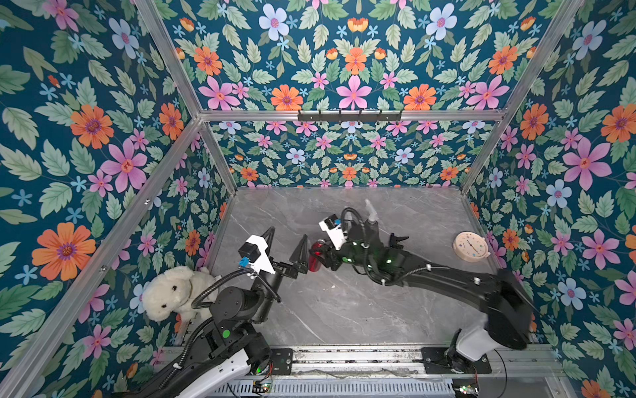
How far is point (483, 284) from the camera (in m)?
0.466
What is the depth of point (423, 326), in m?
0.825
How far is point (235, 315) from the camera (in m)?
0.430
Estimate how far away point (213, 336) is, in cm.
49.2
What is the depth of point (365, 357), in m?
0.767
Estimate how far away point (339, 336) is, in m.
0.805
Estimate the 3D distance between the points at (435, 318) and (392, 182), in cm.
66.0
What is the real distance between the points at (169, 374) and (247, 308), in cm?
19.7
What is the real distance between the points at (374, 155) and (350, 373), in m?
0.855
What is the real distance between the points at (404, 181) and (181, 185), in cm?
98.3
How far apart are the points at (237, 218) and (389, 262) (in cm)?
79.3
